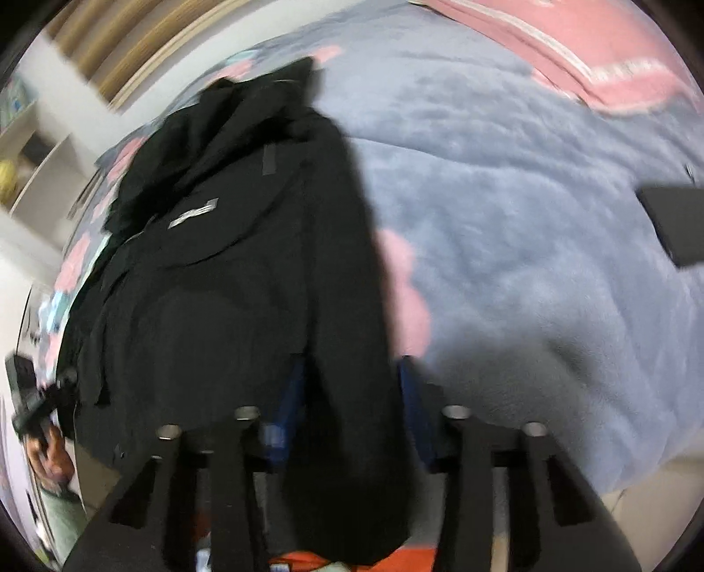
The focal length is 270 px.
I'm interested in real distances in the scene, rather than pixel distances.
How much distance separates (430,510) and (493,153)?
0.221 meters

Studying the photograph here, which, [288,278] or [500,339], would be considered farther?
[288,278]

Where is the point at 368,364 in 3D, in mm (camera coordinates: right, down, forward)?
(7, 33, 121)

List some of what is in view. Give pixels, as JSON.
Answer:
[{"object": "flat case", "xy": [678, 225]}, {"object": "pillow", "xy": [572, 57]}]

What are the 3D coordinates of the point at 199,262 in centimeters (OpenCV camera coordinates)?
(-12.8, -2.5, 20.2)

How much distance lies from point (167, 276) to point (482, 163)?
0.907 ft

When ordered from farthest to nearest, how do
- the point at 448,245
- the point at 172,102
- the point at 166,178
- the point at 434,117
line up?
1. the point at 172,102
2. the point at 166,178
3. the point at 434,117
4. the point at 448,245

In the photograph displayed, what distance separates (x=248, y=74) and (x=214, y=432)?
0.860 m

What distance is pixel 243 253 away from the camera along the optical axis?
185 mm

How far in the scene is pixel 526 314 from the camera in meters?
0.111

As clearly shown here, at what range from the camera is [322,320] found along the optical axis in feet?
0.450

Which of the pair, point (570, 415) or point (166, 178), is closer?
point (570, 415)

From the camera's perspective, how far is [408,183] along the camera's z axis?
0.554 feet

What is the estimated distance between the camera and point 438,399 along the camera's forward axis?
0.283 ft

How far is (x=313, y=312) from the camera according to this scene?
14.1 centimetres

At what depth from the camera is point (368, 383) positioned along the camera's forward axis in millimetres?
117

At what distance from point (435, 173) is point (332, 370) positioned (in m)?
0.142

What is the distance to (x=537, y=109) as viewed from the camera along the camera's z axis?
165 millimetres
